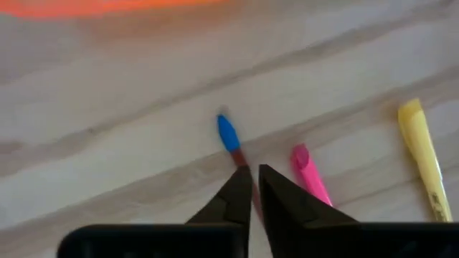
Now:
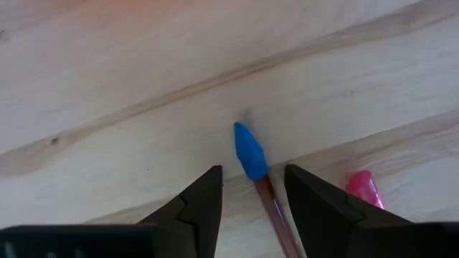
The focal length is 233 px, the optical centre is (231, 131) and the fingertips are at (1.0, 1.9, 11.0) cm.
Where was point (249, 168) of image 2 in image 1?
[227, 144]
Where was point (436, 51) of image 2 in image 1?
[337, 70]
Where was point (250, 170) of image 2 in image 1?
[228, 145]
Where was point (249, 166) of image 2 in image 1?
[227, 143]
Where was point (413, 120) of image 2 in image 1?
[330, 110]
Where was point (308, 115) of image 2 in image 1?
[265, 108]
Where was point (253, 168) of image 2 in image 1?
[230, 144]
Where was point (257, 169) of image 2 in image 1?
[232, 144]
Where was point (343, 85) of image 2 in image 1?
[285, 90]
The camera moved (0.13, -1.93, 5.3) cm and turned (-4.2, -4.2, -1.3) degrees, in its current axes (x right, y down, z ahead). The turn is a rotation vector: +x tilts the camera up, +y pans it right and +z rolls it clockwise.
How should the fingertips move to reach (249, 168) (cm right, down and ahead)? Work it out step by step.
In image 1: (227, 144)
Lens distortion: small
Corrected for the turn = (227, 144) rotated by (4.2, 4.2, 1.3) degrees = (244, 127)
Parallax in y = 127 - 168 = -41 px
Pixels from centre = 127 - 131 = -4 px
Depth = (focal length * move down - pixels from centre * move ahead) / parallax = (233 * (-1.93) - (-4) * 5.3) / (-41) = (-449.69 - (-21.2)) / (-41) = -428.49 / (-41) = 10.5 cm
Right of the camera = (x - centre x) * depth / focal length = (249 - 231) * 10.5 / 233 = 0.8 cm
Down from the camera = (y - centre y) * depth / focal length = (168 - 131) * 10.5 / 233 = 1.7 cm
From the fingertips = (right, down, depth) - fingertips = (0.8, 1.7, 10.5) - (1.0, 1.9, 11.0) = (-0.2, -0.2, -0.5) cm
Between the fingers? yes
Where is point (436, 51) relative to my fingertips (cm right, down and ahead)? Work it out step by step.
In image 1: (337, 70)
Lens distortion: small
Corrected for the turn = (337, 70) rotated by (4.2, 4.2, 1.3) degrees = (363, 51)
Parallax in x = 363 - 436 = -73 px
Pixels from centre = 363 - 231 = 132 px
Depth = (focal length * move right - pixels from centre * move ahead) / parallax = (233 * 0.13 - 132 * 5.3) / (-73) = (30.29 - 699.6) / (-73) = -669.31 / (-73) = 9.2 cm
Right of the camera = (x - centre x) * depth / focal length = (436 - 231) * 9.2 / 233 = 8.1 cm
Down from the camera = (y - centre y) * depth / focal length = (51 - 131) * 9.2 / 233 = -3.2 cm
From the fingertips = (right, down, depth) - fingertips = (8.1, -3.2, 9.2) - (1.0, 1.9, 11.0) = (7.1, -5.1, -1.8) cm
Between the fingers? no
